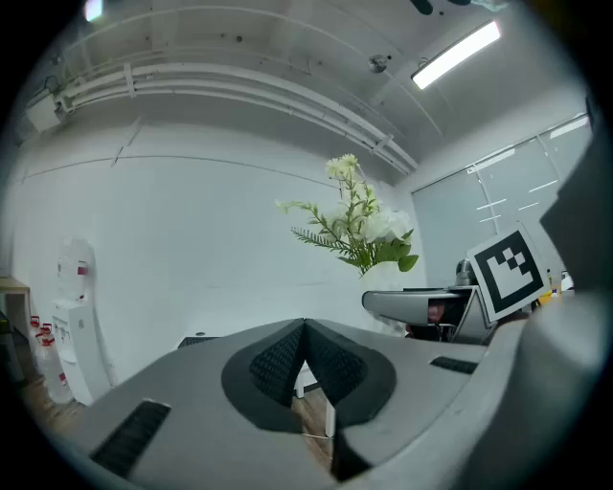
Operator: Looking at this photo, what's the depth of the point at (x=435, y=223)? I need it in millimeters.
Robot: 1855 mm
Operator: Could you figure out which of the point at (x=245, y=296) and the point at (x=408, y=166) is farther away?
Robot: The point at (x=408, y=166)
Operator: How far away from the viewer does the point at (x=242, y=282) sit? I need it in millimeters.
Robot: 1076 mm
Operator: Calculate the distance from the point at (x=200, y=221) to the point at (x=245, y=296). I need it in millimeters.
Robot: 709 mm
